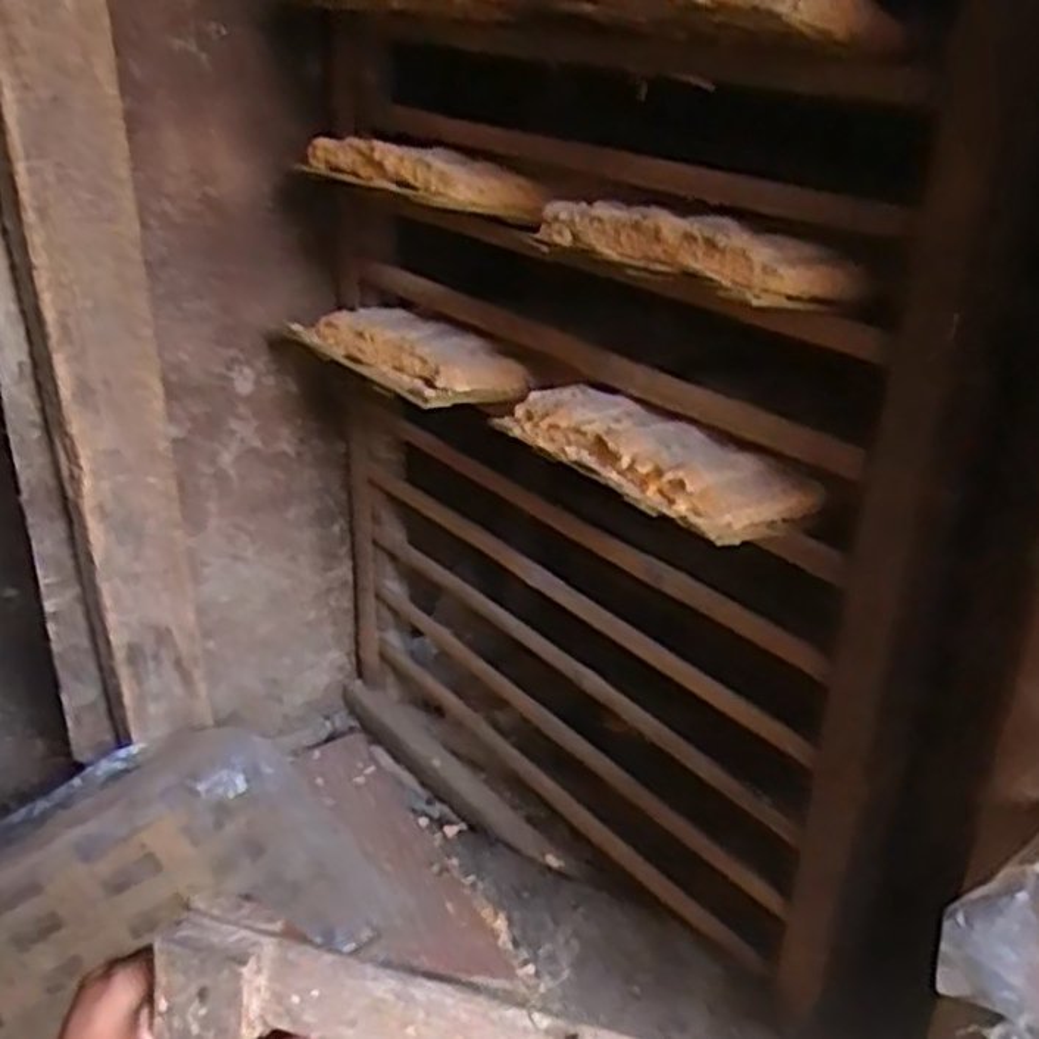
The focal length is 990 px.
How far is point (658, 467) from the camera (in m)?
0.69
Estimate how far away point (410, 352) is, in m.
0.88
